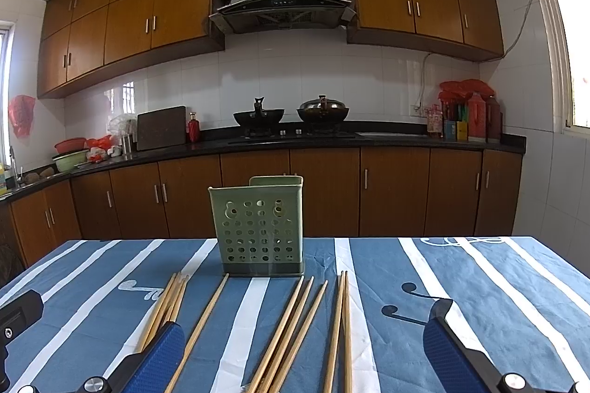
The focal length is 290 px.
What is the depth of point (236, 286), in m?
0.413
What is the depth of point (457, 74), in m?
1.745
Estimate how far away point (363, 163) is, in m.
1.477
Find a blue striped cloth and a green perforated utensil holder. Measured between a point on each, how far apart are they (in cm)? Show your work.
Blue striped cloth: at (524, 308), depth ≈ 31.3 cm
Green perforated utensil holder: at (259, 217), depth ≈ 39.6 cm
Gap in the image plane ≈ 39.5 cm
Depth gap = 39.6 - 31.3 = 8.3 cm
Straight-line distance = √(gap in the image plane² + depth gap²) = √(39.5² + 8.3²) = 40.4 cm
